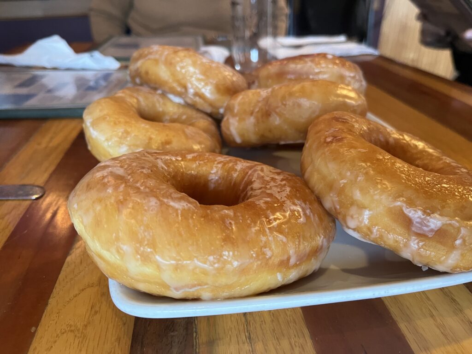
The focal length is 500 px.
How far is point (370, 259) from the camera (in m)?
0.232
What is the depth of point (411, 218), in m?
0.211
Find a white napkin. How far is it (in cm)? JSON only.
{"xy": [314, 46], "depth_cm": 61.0}
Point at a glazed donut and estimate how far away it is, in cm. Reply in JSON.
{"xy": [198, 223], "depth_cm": 20.2}
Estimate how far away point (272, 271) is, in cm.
20.5
